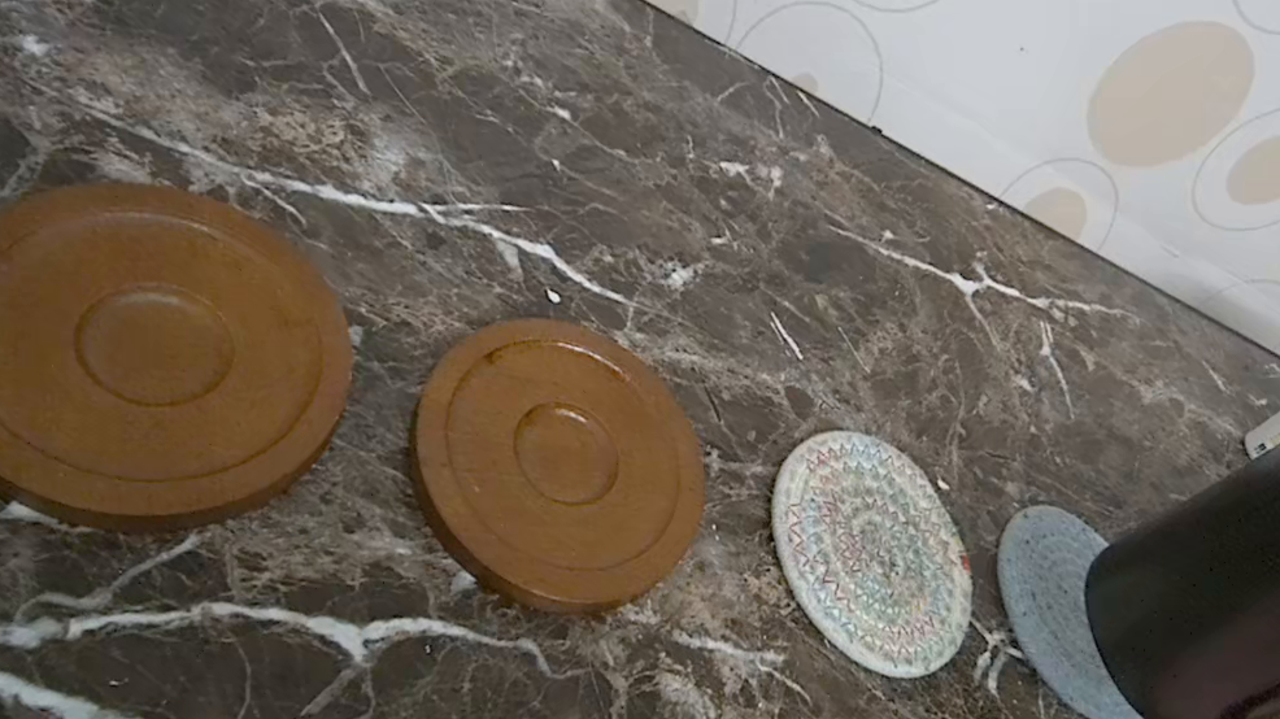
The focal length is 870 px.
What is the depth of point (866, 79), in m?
0.581
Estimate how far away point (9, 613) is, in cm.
22.1
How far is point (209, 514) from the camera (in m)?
0.250
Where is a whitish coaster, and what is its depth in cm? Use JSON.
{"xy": [863, 528], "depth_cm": 38.0}
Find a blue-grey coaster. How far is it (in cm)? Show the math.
Position in the image: (1045, 550)
Opposite edges: (1039, 505), (1084, 715)
Span in pixels = sqrt((1084 - 1039)^2 + (715 - 505)^2) = 215 px
True span: about 9.9 cm
Depth = focal length * true span / span in pixels = 870 * 9.9 / 215 = 40.1 cm
